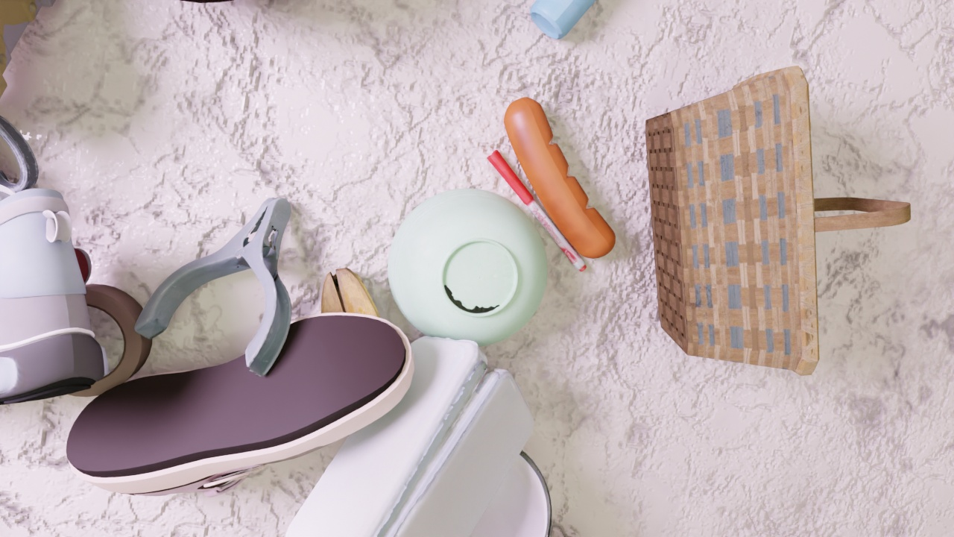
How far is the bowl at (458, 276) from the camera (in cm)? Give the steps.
Edges: (387, 267), (547, 267)
Actual size: about 14.2 cm
Apparent size = 547 - 387 = 160 px
Focal length: about 680 px
Distance = focal length * actual size / apparent size = 680 * 14.2 / 160 = 60.4 cm
